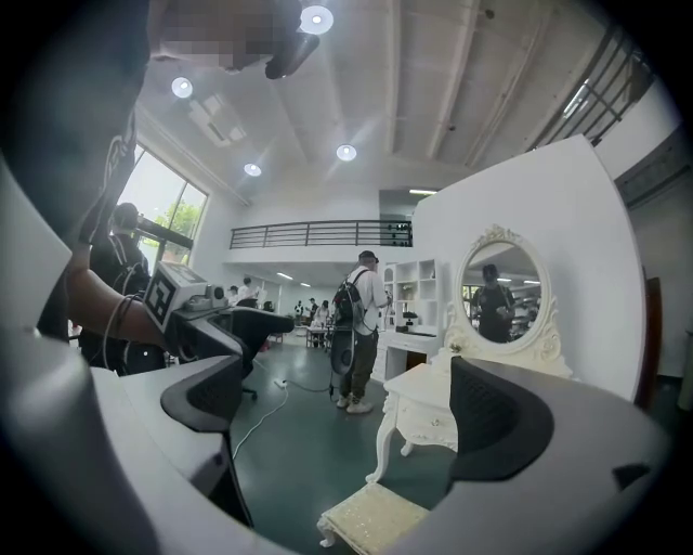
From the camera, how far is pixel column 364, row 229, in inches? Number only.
178.4
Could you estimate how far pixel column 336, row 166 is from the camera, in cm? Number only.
473.1
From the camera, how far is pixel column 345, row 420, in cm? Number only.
130.8
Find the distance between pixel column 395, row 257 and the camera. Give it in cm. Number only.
399.4
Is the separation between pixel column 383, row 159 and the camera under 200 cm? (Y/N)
N.
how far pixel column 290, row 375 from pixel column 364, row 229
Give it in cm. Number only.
393.7
